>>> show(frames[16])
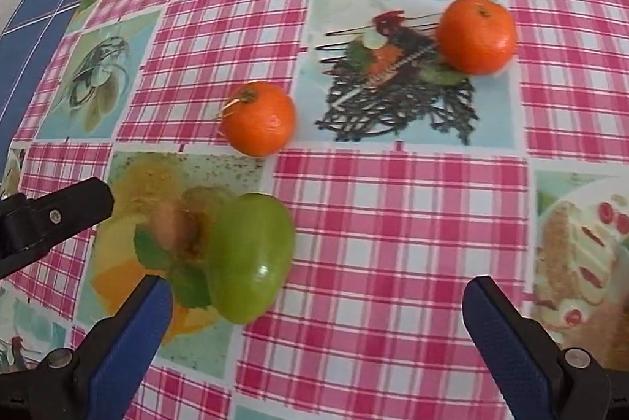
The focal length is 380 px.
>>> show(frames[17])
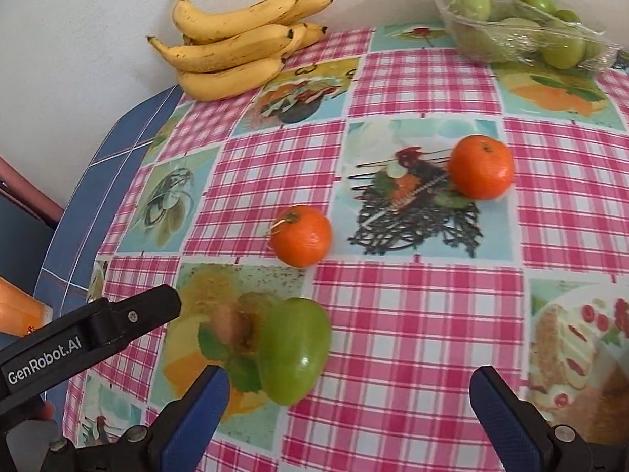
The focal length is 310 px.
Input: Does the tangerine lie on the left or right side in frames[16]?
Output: right
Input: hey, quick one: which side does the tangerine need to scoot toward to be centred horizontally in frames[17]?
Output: left
